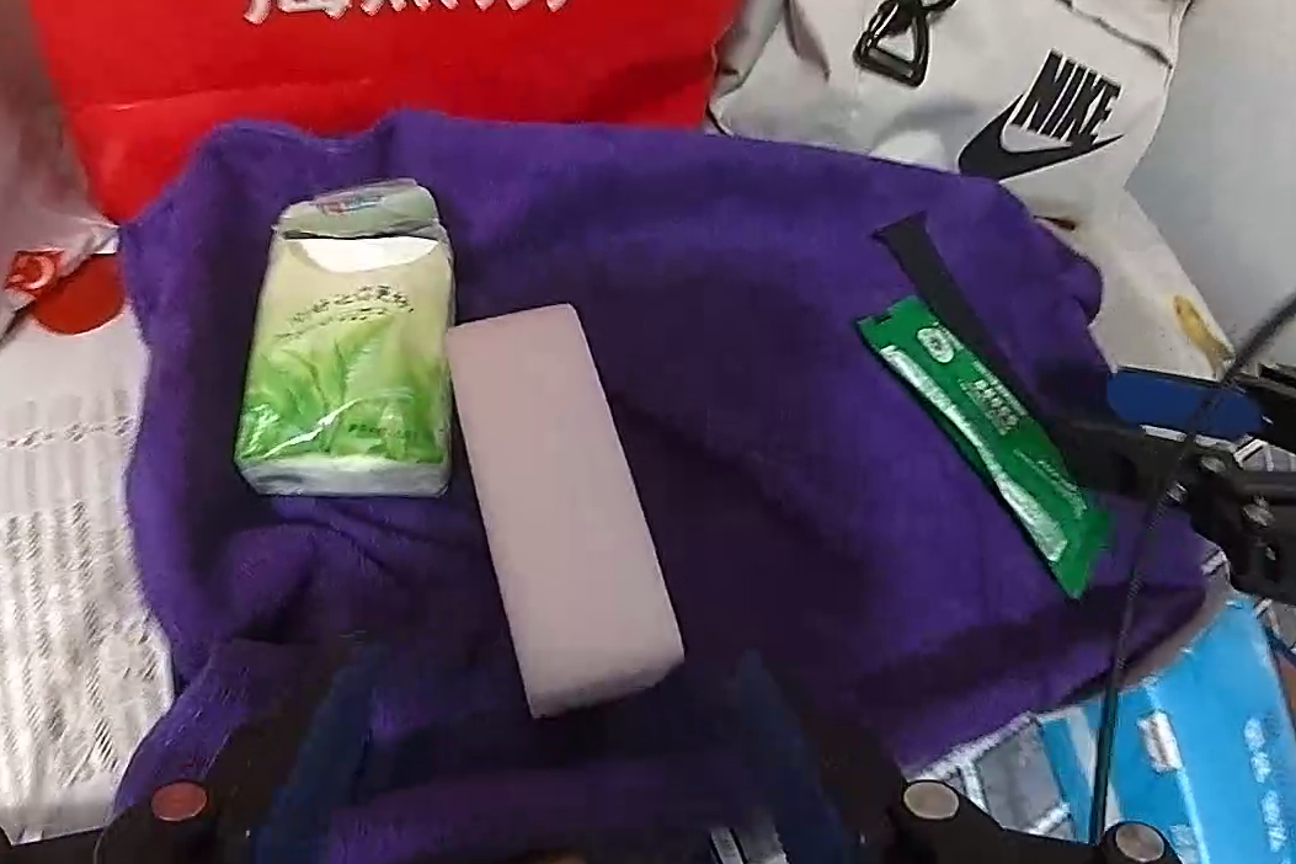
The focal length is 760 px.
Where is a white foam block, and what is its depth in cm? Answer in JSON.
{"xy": [590, 613], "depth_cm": 13.9}
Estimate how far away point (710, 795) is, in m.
0.146
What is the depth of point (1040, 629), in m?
0.208
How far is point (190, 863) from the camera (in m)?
0.064
